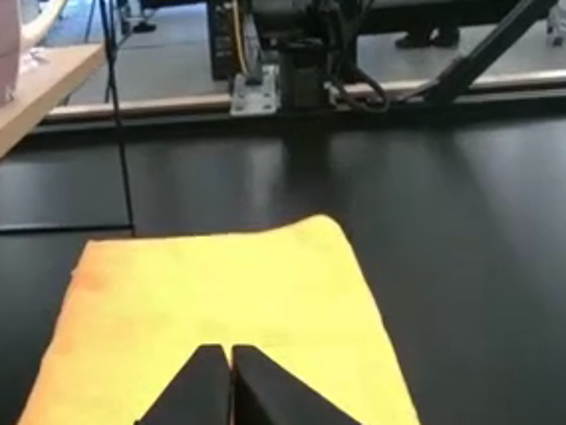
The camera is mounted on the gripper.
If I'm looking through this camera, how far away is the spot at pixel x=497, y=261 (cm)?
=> ~44.3 cm
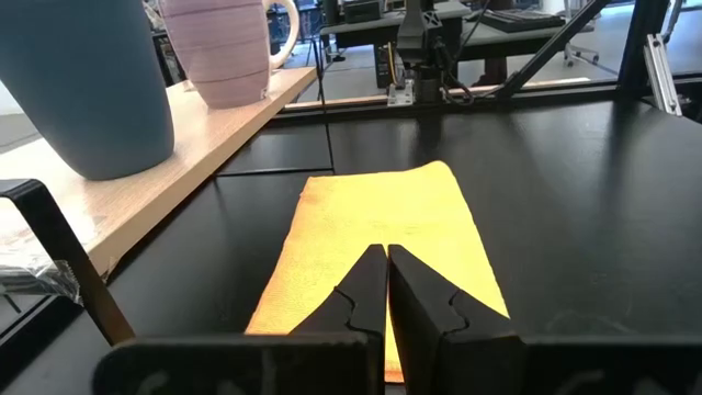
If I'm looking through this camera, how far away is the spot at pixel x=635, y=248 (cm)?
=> ~30.1 cm
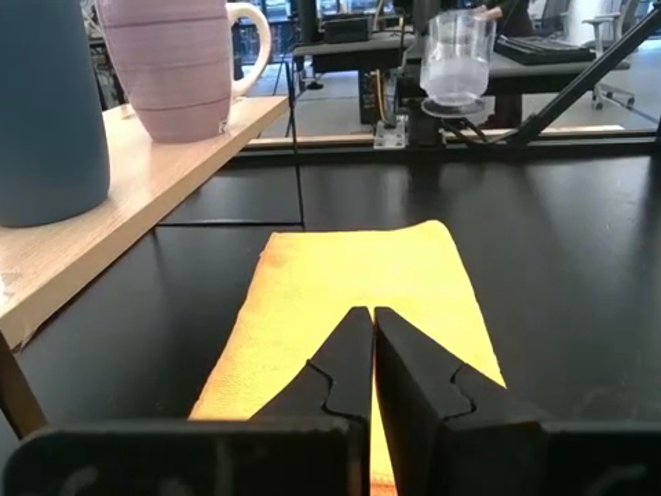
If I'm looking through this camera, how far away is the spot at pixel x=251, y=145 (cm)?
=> ~78.2 cm
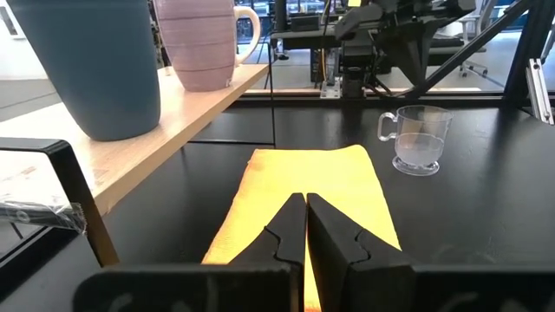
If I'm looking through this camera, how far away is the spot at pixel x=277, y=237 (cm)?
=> ~6.9 cm
